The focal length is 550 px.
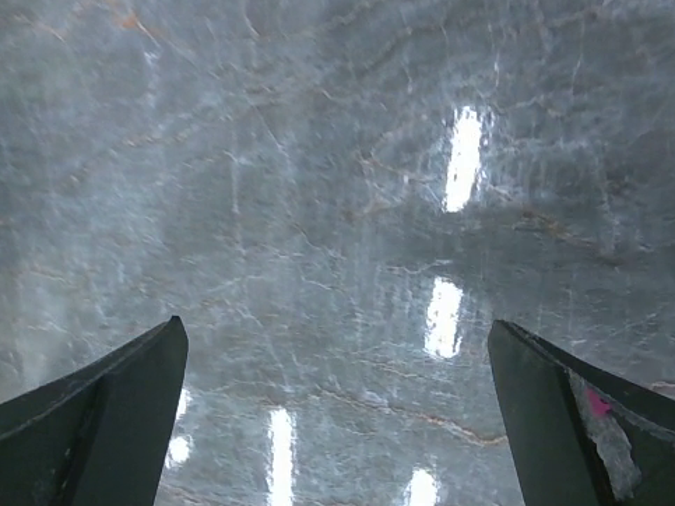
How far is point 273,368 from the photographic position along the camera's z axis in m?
0.232

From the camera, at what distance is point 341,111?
187 mm

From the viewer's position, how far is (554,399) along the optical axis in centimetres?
10.4

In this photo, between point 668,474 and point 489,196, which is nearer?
point 668,474

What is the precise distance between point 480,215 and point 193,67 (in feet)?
0.425

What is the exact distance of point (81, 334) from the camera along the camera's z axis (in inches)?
12.17

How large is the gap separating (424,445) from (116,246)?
176 millimetres

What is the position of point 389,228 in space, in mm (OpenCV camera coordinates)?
(18, -8, 187)

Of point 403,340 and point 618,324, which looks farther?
point 403,340

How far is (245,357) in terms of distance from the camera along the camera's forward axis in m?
0.239

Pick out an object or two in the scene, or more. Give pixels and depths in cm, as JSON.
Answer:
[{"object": "grey tabletop", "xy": [319, 130], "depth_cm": 19.3}]

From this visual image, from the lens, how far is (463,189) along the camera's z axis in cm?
16.9

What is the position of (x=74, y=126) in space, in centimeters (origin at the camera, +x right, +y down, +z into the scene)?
(-12.9, -6.2, 27.0)

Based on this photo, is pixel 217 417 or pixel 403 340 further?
pixel 217 417

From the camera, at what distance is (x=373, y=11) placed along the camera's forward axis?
0.566 ft

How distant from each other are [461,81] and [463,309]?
7.1cm

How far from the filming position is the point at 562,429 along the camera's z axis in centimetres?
10.1

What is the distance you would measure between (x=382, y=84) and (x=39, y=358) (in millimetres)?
289
